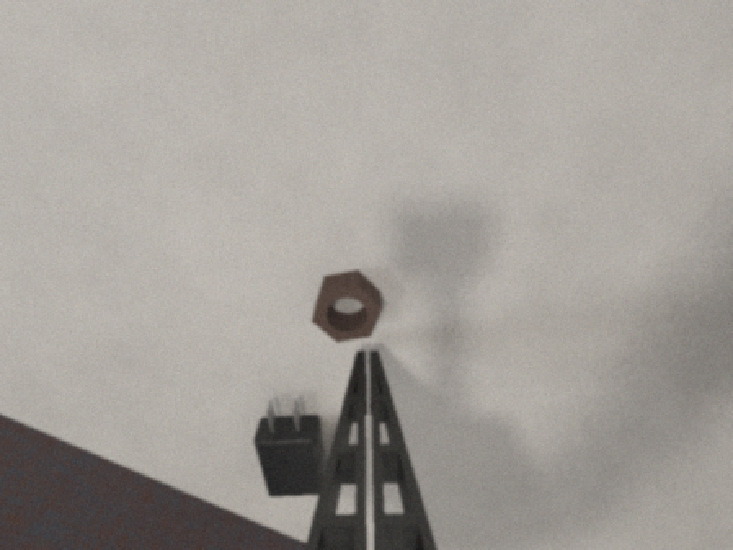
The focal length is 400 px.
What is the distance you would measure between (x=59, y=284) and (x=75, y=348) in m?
0.04

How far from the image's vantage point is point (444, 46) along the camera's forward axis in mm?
127

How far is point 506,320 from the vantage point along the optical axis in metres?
0.18

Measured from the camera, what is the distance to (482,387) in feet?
0.66

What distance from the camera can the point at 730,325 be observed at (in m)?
0.18

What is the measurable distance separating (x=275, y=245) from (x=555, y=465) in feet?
0.66

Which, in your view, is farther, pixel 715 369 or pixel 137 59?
pixel 715 369

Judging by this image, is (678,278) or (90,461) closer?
(678,278)

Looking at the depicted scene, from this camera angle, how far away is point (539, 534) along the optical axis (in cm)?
26.4

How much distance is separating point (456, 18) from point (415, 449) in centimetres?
20.4

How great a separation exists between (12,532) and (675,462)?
613mm

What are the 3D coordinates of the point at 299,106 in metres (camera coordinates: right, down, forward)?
(-0.023, -0.059, 0.136)

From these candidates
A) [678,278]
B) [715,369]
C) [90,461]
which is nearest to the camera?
[678,278]

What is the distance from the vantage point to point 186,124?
0.454 ft

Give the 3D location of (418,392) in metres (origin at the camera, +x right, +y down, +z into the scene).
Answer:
(0.026, 0.059, 0.202)

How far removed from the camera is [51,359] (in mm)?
190

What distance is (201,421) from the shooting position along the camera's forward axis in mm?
211
